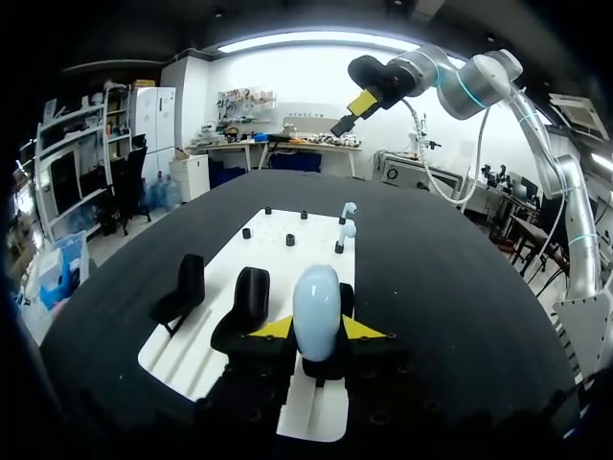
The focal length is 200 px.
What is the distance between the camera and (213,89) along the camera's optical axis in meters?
2.528

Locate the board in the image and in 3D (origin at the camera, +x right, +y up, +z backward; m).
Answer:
[287, 258], at (-0.037, -0.019, -0.227)

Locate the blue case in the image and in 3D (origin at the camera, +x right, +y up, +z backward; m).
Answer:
(316, 303), at (-0.002, -0.027, -0.084)

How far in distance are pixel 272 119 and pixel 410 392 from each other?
3.408 metres

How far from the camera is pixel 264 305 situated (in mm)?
136

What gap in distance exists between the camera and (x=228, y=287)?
0.580ft

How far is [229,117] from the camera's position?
9.030 ft

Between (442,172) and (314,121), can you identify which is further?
(314,121)

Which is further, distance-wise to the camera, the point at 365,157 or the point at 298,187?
the point at 365,157

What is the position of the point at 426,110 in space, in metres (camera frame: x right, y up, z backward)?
(1.539, 1.897, -2.188)

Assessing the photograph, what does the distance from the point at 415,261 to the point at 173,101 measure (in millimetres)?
3903

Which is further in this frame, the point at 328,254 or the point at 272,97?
the point at 272,97

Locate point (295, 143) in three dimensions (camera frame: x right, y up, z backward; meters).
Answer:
(-0.325, 1.264, -2.383)

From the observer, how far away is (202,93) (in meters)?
2.479

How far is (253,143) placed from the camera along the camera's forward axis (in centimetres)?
238.4

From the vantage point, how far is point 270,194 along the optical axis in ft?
1.454

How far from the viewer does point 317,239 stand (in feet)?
0.882

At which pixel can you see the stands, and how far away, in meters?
(251, 296), 0.132 meters

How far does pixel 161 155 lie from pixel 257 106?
5.725ft

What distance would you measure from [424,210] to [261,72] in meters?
3.528
